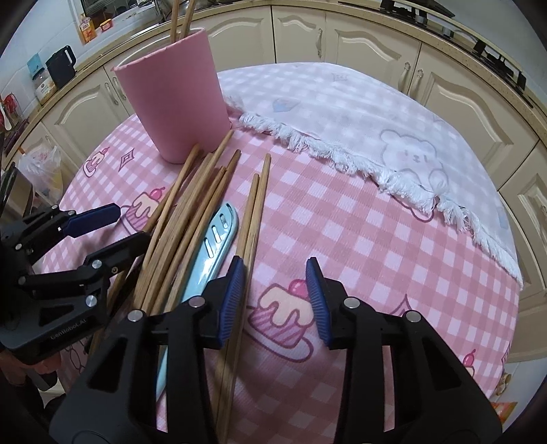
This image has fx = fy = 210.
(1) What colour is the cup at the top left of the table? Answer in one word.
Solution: Pink
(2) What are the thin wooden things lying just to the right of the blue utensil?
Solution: They are wooden chopsticks.
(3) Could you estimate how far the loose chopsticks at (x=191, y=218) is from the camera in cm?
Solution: 14.1 cm.
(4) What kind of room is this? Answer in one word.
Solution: Kitchen
